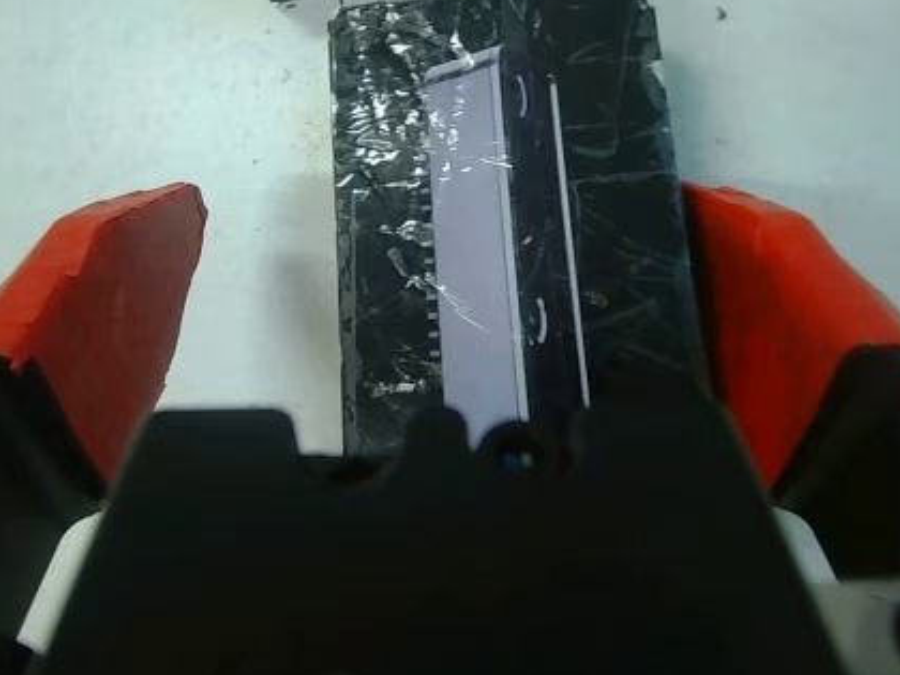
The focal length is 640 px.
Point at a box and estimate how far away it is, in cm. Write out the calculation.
Location: (515, 262)
Opposite edges: (340, 234), (677, 186)
Apparent span = sqrt((677 - 340)**2 + (234 - 186)**2) = 340 px
Physical span ~ 5.3 cm
Distance = focal length * physical span / apparent span = 640 * 5.3 / 340 = 10.0 cm
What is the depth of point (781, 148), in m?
0.114
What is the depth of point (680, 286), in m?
0.092
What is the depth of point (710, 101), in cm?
11.8
